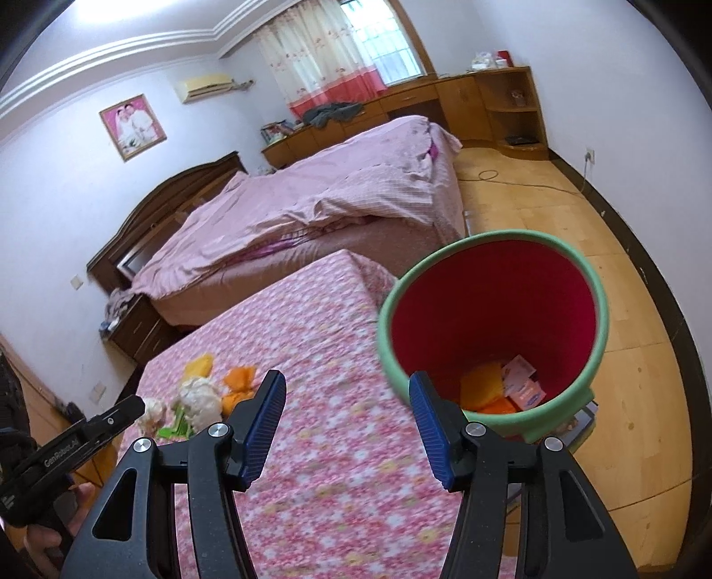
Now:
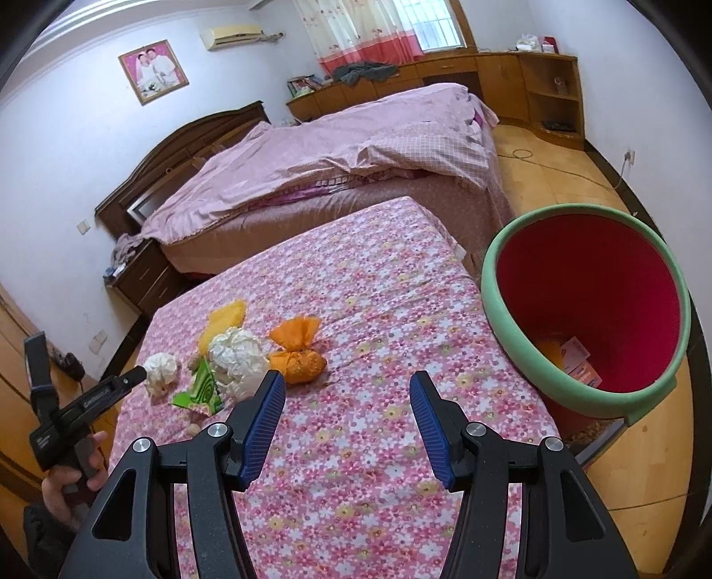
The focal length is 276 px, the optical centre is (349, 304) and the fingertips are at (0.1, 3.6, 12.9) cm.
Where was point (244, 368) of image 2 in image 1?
[201, 405]
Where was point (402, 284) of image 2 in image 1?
[321, 334]
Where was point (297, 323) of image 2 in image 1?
[242, 370]
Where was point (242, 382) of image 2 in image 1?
[200, 415]
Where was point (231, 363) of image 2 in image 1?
[192, 402]
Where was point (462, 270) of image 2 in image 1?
[371, 316]
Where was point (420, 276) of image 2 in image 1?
[336, 325]
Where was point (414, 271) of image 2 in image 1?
[332, 321]
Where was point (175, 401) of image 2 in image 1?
[161, 435]
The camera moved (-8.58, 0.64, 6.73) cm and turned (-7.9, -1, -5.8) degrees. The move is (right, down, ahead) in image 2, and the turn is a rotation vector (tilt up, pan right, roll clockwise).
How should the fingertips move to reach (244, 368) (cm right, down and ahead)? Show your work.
Match in image 1: (201, 405)
Lens distortion: too large to triangulate
Depth ≈ 21.7 cm
Right of the camera ≈ -8.9 cm
Down from the camera ≈ 5.4 cm
Offset = (right, down, depth) − fingertips = (-8.9, 5.4, 21.7) − (0.1, 3.6, 12.9) = (-9.0, 1.8, 8.8) cm
Between the fingers? no
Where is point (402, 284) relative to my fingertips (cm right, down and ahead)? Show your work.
Match in image 1: (321, 334)
Lens distortion: small
With the camera's turn undone = (321, 334) rotated by (7.9, 1, 5.8) degrees = (325, 293)
Shift in x = 325 − 402 = -77 px
Pixels from centre = 325 − 349 = -24 px
Depth = (focal length × move right − pixels from centre × move ahead) ÷ shift = (276 × (-8.58) − (-24) × 6.73) ÷ (-77) = (-2368.08 − (-161.52)) ÷ (-77) = -2206.56 ÷ (-77) = 28.7 cm
Right of the camera = (x − centre x) × depth ÷ focal length = (402 − 349) × 28.7 ÷ 276 = 5.5 cm
Down from the camera = (y − centre y) × depth ÷ focal length = (284 − 304) × 28.7 ÷ 276 = -2.1 cm
Offset = (right, down, depth) − fingertips = (5.5, -2.1, 28.7) − (0.1, 3.6, 12.9) = (5.4, -5.7, 15.8) cm
Between the fingers? no
